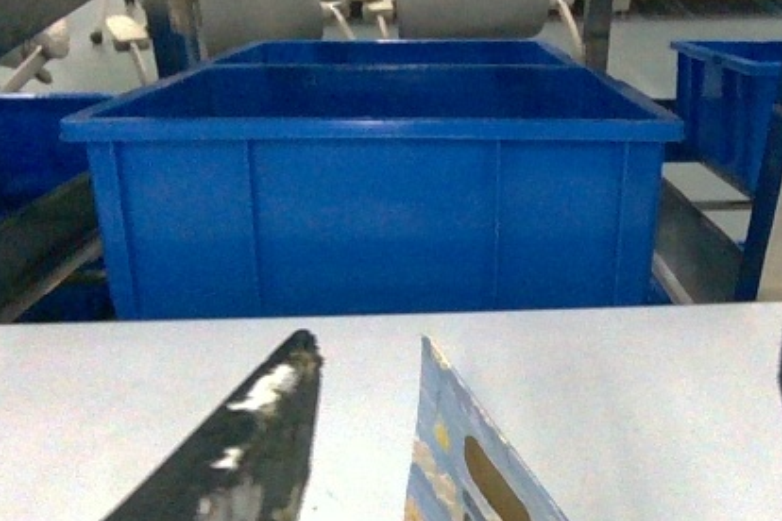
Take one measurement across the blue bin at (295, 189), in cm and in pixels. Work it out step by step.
Physical size ≈ 43.2 cm
Edges: (94, 194), (657, 182)
Apparent size = √((657 - 94)² + (194 - 182)²) = 563 px
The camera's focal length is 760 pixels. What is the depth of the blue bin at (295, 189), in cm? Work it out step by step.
Distance = focal length × physical size / apparent size = 760 × 43.2 / 563 = 58.3 cm
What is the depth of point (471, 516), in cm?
27.4
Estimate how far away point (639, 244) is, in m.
0.62
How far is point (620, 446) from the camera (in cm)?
44.8
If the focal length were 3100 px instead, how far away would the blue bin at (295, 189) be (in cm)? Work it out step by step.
Distance = focal length × physical size / apparent size = 3100 × 43.2 / 563 = 237.9 cm
